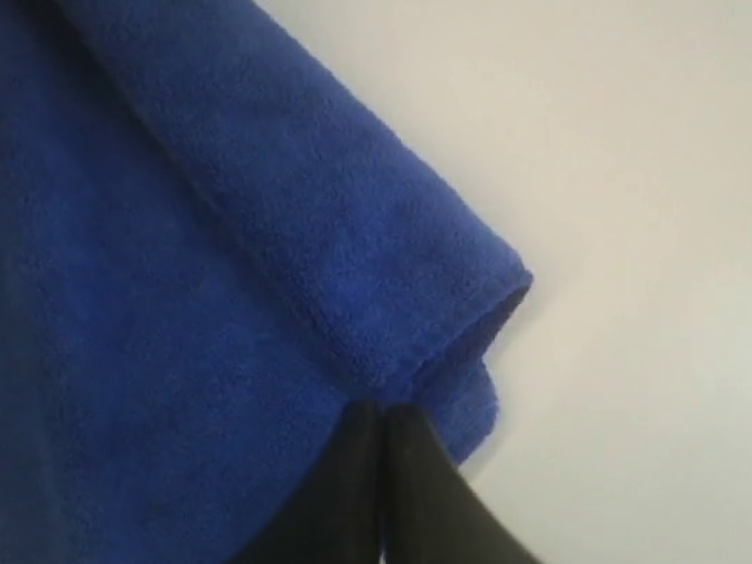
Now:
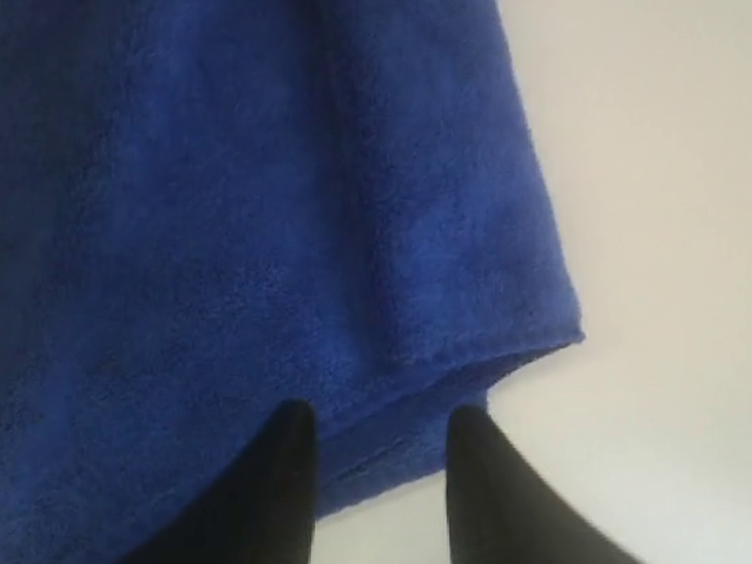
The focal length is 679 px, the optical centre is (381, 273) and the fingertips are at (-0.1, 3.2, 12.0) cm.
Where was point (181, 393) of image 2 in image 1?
[220, 503]
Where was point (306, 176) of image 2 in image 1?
[226, 278]
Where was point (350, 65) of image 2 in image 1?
[202, 176]
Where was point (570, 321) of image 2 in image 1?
[507, 270]
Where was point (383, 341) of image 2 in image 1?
[352, 377]
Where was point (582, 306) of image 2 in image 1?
[517, 249]
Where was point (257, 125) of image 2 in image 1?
[166, 260]
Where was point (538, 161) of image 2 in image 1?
[412, 151]
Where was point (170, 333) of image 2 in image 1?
[187, 460]
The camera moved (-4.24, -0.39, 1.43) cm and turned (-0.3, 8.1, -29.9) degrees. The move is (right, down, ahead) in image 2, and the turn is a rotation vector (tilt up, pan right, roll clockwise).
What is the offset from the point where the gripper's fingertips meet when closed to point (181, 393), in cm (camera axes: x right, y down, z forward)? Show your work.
Same point in image 1: (220, 503)
Lens distortion: small
Corrected for the turn = (220, 503) rotated by (0.3, -8.1, 29.9) degrees = (19, 370)
Disparity in x = 19 - 181 = -162 px
Pixels from centre = 19 - 381 = -362 px
Depth = (focal length · move right - pixels from centre · move ahead) / disparity = (679 · (-4.24) - (-362) · 1.43) / (-162) = (-2878.96 - (-517.66)) / (-162) = -2361.3 / (-162) = 14.6 cm
Right of the camera = (x - centre x) · depth / focal length = (181 - 381) · 14.6 / 679 = -4.3 cm
Down from the camera = (y - centre y) · depth / focal length = (393 - 273) · 14.6 / 679 = 2.6 cm
Offset = (right, down, depth) - fingertips = (-4.3, 2.6, 14.6) - (-0.1, 3.2, 12.0) = (-4.2, -0.6, 2.6) cm
If I closed now, would that point be between the fingertips? no
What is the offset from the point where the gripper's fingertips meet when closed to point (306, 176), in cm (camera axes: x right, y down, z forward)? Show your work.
Same point in image 1: (226, 278)
Lens distortion: small
Corrected for the turn = (226, 278) rotated by (0.3, -8.1, 29.9) degrees = (145, 168)
Disparity in x = 145 - 306 = -161 px
Pixels from centre = 145 - 381 = -236 px
Depth = (focal length · move right - pixels from centre · move ahead) / disparity = (679 · (-4.24) - (-236) · 1.43) / (-161) = (-2878.96 - (-337.48)) / (-161) = -2541.48 / (-161) = 15.8 cm
Right of the camera = (x - centre x) · depth / focal length = (306 - 381) · 15.8 / 679 = -1.7 cm
Down from the camera = (y - centre y) · depth / focal length = (176 - 273) · 15.8 / 679 = -2.3 cm
Offset = (right, down, depth) - fingertips = (-1.7, -2.3, 15.8) - (-0.1, 3.2, 12.0) = (-1.6, -5.5, 3.8) cm
If I closed now, would that point be between the fingertips? no
